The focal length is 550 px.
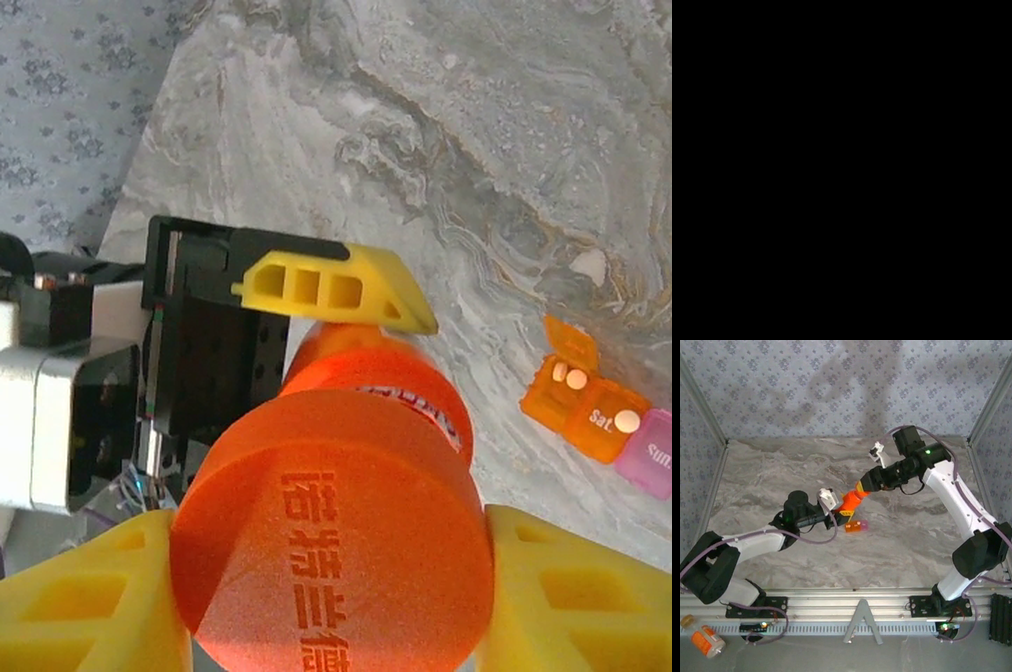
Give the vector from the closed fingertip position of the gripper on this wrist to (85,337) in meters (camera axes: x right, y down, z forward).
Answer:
(-0.070, -0.035, 0.060)

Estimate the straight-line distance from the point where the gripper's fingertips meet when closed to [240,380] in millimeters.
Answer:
135

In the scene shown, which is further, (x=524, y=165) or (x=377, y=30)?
(x=377, y=30)

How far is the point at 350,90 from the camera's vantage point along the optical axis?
0.441 metres

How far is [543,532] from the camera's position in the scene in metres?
0.079

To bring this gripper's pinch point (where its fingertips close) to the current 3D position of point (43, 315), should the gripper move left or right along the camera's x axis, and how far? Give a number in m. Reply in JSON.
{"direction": "left", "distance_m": 0.074}

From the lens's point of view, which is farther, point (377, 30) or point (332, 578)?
point (377, 30)

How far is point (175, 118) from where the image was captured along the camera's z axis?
1.966ft

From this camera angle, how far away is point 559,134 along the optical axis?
33.3 cm

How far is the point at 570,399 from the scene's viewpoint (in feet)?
0.983

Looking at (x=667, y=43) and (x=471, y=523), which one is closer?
(x=471, y=523)

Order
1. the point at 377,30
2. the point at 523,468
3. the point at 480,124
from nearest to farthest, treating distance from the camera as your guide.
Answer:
the point at 523,468 < the point at 480,124 < the point at 377,30

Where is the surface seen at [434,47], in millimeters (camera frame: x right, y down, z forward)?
(71, -208, 393)

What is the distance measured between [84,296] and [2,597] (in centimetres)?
10.1

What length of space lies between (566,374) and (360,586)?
258 mm

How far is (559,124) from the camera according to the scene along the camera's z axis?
33.4cm

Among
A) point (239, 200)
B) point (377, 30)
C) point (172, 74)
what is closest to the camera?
point (377, 30)

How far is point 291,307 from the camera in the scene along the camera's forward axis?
0.574ft

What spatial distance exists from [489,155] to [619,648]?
1.139ft

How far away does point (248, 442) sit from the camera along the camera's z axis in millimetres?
76

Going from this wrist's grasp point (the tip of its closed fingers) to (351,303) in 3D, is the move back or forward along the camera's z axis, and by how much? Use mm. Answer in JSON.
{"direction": "forward", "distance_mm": 84}

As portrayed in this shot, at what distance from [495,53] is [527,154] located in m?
0.077

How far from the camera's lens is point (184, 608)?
62 mm

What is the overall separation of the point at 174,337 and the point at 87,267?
0.072 metres

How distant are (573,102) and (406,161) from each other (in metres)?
0.117

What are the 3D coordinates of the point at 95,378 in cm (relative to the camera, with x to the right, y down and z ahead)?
(-6.2, 1.1, 14.0)

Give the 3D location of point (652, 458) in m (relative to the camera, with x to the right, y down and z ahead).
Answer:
(0.157, 0.061, 0.272)
